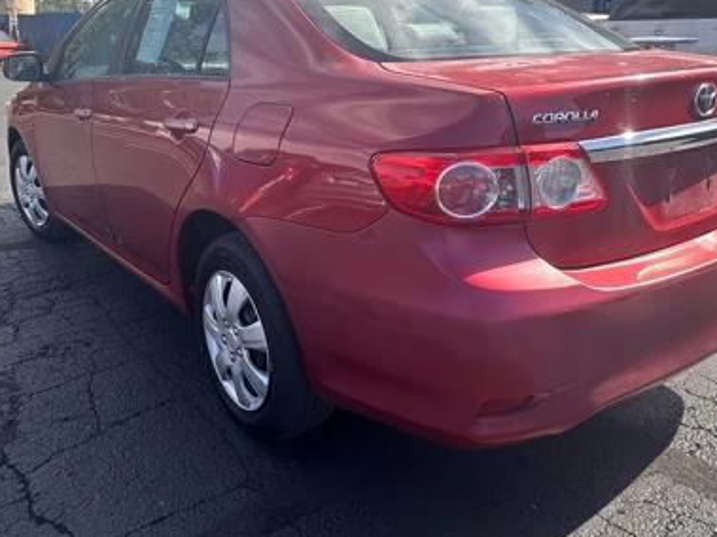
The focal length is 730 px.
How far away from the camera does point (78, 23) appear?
3975 millimetres

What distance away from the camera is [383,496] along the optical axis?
7.62ft

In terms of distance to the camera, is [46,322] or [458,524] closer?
[458,524]

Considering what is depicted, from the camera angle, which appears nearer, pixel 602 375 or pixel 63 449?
pixel 602 375

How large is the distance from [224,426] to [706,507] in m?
1.62

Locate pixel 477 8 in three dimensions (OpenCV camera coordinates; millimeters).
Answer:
(461, -1005, 2727)

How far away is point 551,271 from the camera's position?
1.81 m

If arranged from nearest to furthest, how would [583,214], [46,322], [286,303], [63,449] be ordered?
[583,214]
[286,303]
[63,449]
[46,322]

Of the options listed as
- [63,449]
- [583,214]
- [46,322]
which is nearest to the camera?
[583,214]

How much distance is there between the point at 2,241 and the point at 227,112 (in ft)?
10.3

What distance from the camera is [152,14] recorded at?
317cm

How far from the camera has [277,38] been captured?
2.34 meters

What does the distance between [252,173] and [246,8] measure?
654 millimetres

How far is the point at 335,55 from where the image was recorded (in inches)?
84.8

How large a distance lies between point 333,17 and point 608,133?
0.99 m

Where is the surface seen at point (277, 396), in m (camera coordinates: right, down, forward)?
(-0.25, 0.40, 2.32)

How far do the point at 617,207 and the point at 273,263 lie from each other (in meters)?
1.00

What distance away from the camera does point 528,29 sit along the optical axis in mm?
2666

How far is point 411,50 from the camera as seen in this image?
2.27 m

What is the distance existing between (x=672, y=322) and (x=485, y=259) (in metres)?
0.63

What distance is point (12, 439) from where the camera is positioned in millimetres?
2673

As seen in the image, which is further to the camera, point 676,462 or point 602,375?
point 676,462

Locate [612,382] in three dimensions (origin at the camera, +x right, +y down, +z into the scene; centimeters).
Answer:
(67, 30, 192)
